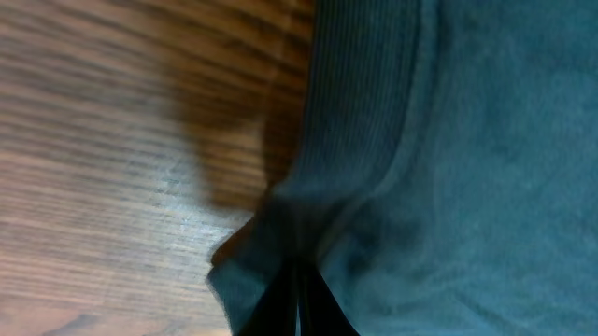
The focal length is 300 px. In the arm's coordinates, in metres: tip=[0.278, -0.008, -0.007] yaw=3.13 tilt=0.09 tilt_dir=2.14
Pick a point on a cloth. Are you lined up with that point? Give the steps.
Cloth: at (434, 200)
Spot straight below the gripper: (296, 263)
Offset right in the image ≈ 0.040 m
Offset up in the image ≈ 0.025 m
Image right, in the arm's axes = (cos(yaw), sin(yaw)) = (cos(3.13), sin(3.13)) = (-1.000, 0.012)
Image up, in the arm's axes = (-sin(yaw), cos(yaw)) = (-0.012, -1.000)
Move = offset right × image right + offset up × image up = 0.040 × (-1.000, 0.012) + 0.025 × (-0.012, -1.000) = (-0.040, -0.025) m
Goal = tip + move = (0.278, -0.008) + (-0.040, -0.025) = (0.238, -0.033) m
Length of the move = √((-0.040)² + (-0.025)²) = 0.047 m
Lined up (within 0.02 m)? 0.047 ≥ 0.02, so no
